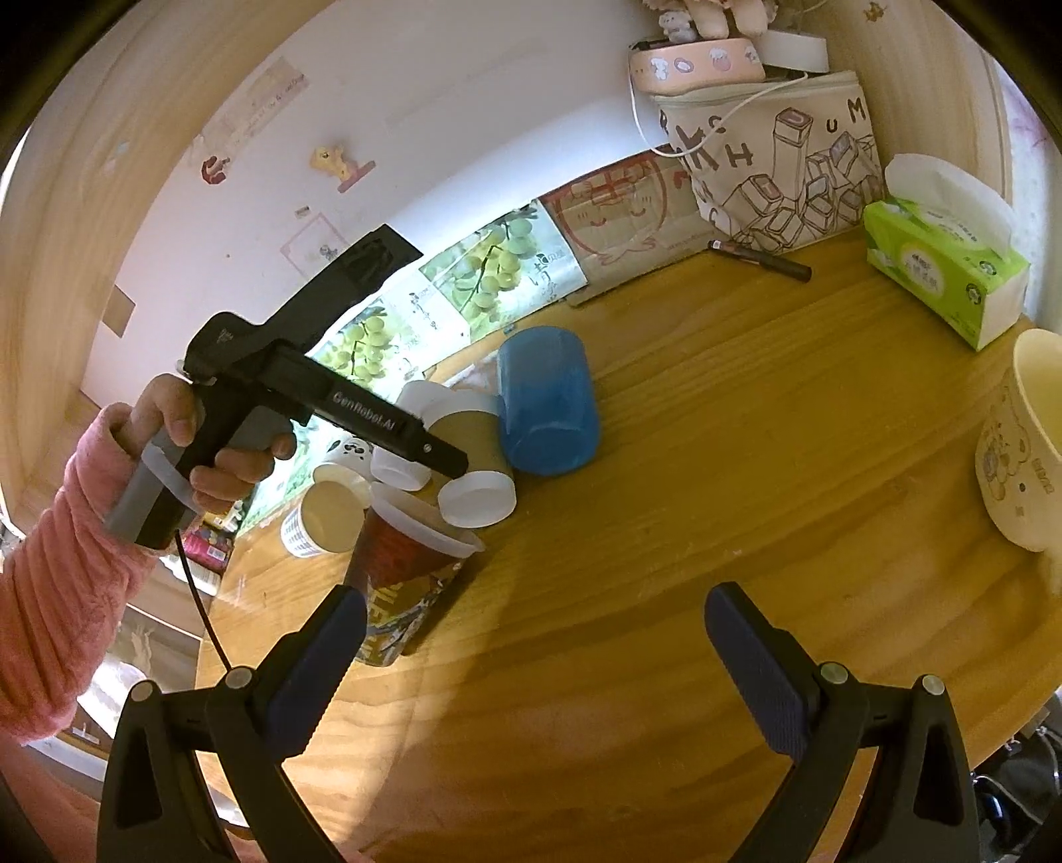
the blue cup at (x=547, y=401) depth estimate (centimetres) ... 25.6
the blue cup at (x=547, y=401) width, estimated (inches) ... 2.7
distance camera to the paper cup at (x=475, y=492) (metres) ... 0.256
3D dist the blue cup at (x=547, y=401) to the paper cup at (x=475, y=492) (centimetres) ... 7.3
